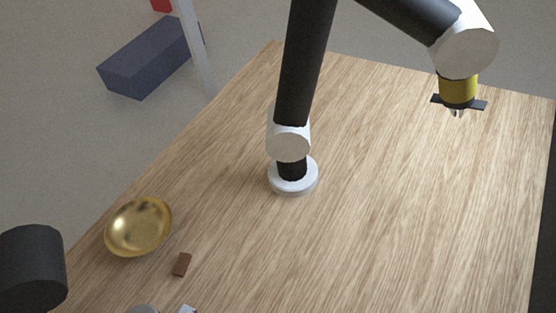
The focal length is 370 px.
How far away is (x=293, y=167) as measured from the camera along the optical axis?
0.913m

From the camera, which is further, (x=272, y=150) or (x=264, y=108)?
(x=264, y=108)

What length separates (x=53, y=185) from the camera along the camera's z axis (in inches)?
89.33

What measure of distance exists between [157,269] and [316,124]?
60.2cm

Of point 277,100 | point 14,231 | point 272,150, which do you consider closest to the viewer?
point 14,231

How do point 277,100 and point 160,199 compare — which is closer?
point 277,100

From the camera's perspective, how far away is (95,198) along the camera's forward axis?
216.7 centimetres

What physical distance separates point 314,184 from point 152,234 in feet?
1.407

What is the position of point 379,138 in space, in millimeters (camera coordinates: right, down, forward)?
(293, -51, 1070)

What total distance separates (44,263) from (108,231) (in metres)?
0.381

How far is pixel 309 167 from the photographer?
981 mm

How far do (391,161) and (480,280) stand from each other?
35.7 cm

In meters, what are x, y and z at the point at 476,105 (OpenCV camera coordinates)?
(0.409, -0.105, 0.763)

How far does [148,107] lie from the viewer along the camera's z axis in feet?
8.754

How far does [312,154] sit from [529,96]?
2.253 feet

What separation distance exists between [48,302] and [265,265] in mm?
432

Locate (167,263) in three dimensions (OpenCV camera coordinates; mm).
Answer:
(-263, 254, 880)

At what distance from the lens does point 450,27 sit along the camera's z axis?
61.0 centimetres

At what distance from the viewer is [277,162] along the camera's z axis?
0.931 metres

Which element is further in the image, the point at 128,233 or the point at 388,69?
the point at 388,69

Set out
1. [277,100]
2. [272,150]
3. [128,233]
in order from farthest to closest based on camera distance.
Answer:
[128,233] > [272,150] > [277,100]

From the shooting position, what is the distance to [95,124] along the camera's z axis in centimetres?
260.7

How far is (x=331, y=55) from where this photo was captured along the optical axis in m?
1.363
